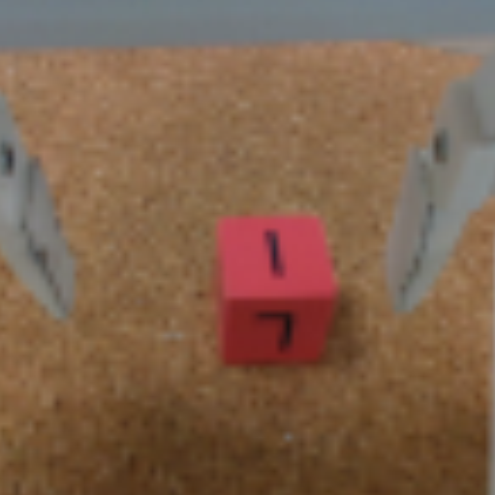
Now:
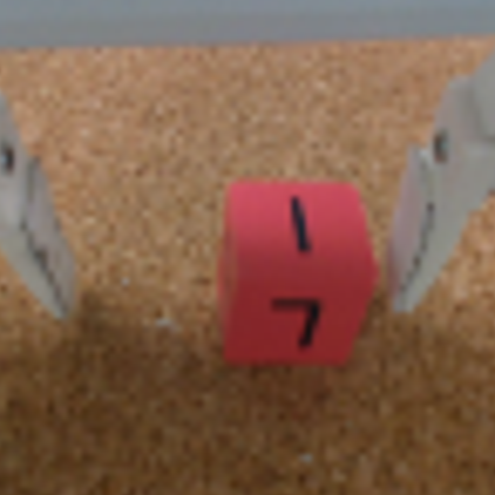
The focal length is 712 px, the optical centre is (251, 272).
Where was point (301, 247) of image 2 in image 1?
[276, 271]
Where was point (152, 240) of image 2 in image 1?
[158, 263]
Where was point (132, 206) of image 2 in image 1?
[140, 234]
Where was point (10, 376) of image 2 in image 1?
[51, 379]
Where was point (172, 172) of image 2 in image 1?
[173, 204]
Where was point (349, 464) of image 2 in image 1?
[321, 440]
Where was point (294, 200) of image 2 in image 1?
[269, 232]
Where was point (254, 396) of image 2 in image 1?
[245, 389]
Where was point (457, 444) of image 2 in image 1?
[407, 421]
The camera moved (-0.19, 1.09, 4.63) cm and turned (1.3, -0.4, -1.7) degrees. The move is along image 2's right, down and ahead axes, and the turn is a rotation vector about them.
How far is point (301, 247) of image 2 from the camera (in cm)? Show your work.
Same point in image 1: (276, 271)
Lens distortion: small
Corrected for the turn = (276, 271) rotated by (-1.3, 0.4, 1.7) degrees = (281, 288)
Disparity in y = 288 - 247 = 41 px
Pixels from centre = 288 - 272 = 16 px
Depth = (focal length * move down - pixels from centre * move ahead) / disparity = (712 * 1.09 - 16 * 4.63) / 41 = (776.08 - 74.08) / 41 = 702 / 41 = 17.1 cm
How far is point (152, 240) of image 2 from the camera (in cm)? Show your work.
Same point in image 1: (158, 263)
Lens distortion: small
Corrected for the turn = (158, 263) rotated by (-1.3, 0.4, 1.7) degrees = (163, 276)
Disparity in y = 276 - 240 = 36 px
Pixels from centre = 276 - 272 = 4 px
Depth = (focal length * move down - pixels from centre * move ahead) / disparity = (712 * 1.09 - 4 * 4.63) / 36 = (776.08 - 18.52) / 36 = 757.56 / 36 = 21.0 cm
